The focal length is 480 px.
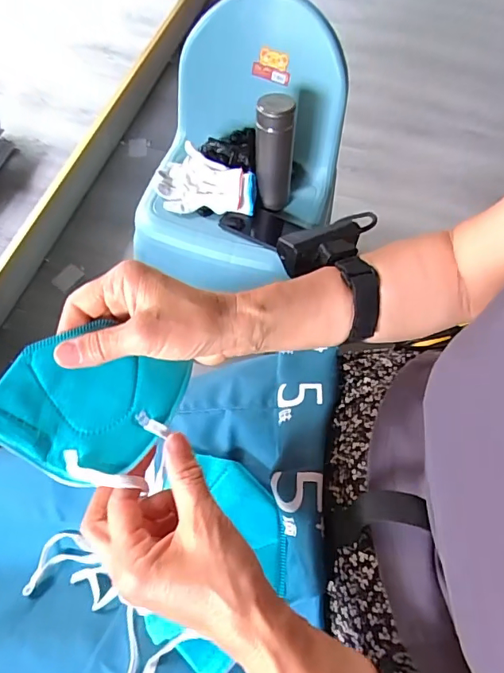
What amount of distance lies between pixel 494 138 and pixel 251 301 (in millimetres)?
1476

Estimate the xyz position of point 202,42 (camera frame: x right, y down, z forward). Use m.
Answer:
(-0.087, -0.517, 0.842)

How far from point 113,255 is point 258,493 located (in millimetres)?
929

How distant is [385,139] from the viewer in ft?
4.51

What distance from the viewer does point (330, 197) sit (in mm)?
878

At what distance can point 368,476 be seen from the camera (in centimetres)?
35.8

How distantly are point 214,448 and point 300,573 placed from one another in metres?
0.13

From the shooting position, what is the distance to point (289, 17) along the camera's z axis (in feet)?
2.45

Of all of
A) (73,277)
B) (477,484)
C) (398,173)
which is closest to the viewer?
(477,484)

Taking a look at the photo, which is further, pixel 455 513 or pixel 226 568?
pixel 226 568

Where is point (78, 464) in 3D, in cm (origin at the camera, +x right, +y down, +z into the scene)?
(-10.8, 8.0, 29.8)

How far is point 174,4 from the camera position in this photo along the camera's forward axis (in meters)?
1.27

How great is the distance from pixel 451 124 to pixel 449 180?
219 mm

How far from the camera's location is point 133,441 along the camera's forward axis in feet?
1.03

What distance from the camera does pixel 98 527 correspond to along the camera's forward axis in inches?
12.08

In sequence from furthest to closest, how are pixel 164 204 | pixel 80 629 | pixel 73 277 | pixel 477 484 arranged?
pixel 73 277
pixel 164 204
pixel 80 629
pixel 477 484

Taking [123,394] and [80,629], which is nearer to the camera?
[123,394]

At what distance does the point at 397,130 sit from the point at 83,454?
1397 mm

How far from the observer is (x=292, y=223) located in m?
0.86

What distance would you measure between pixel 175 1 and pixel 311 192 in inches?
31.03

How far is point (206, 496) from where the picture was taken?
0.29 metres

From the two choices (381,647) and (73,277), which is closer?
(381,647)

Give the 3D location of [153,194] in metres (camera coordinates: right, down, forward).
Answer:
(-0.172, -0.249, 0.839)
